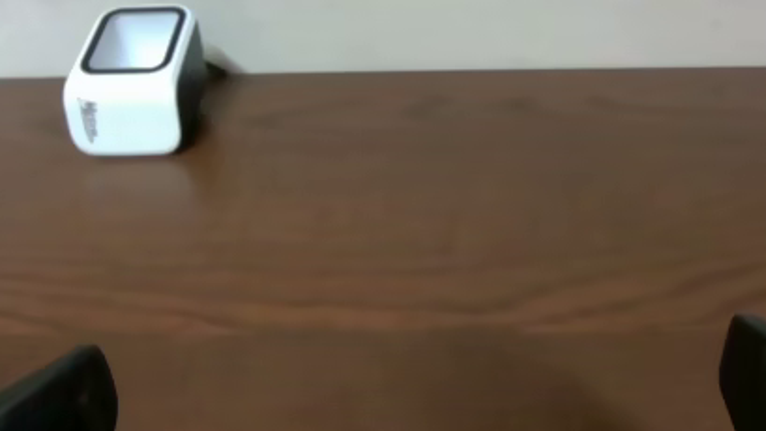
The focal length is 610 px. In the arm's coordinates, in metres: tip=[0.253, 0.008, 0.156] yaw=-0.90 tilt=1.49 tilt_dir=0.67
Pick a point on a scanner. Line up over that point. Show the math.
Scanner: pixel (135, 81)
Spot straight below the gripper: below the picture
Offset right in the picture ≈ -0.201 m
Offset up in the picture ≈ 0.356 m
Picture right, in the arm's axes = (cos(yaw), sin(yaw)) = (cos(-0.90), sin(-0.90)) = (0.622, -0.783)
Picture up, in the arm's axes = (-sin(yaw), cos(yaw)) = (0.783, 0.622)
Move = offset right · picture right + offset up · picture up = -0.201 · (0.622, -0.783) + 0.356 · (0.783, 0.622) = (0.154, 0.379) m
Target = tip + move = (0.253, 0.008) + (0.154, 0.379) = (0.407, 0.387) m
Distance to move = √(0.154² + 0.379²) = 0.409 m
Already lined up (within 0.02 m)? 0.409 ≥ 0.02, so no
